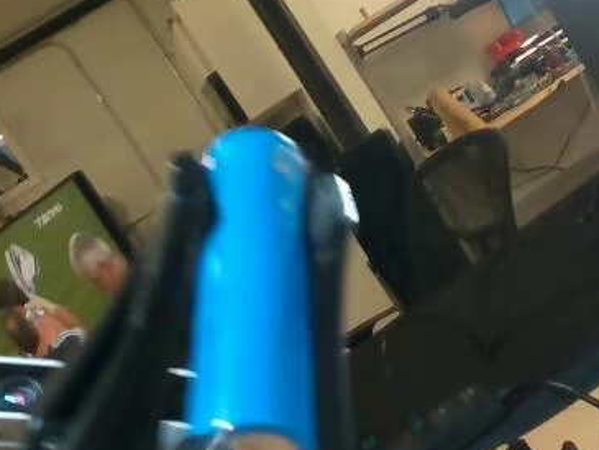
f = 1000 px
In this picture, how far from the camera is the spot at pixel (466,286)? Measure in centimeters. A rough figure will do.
Depth: 158 centimeters.

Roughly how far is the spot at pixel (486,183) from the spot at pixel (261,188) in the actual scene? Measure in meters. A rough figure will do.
Looks like 2.22 meters.

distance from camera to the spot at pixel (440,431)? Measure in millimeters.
Depth: 1061 millimeters.

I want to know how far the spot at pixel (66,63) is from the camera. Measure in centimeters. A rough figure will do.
It's 602 centimeters away.

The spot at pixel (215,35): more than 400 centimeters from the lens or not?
Yes.

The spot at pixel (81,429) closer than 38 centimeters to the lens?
Yes.

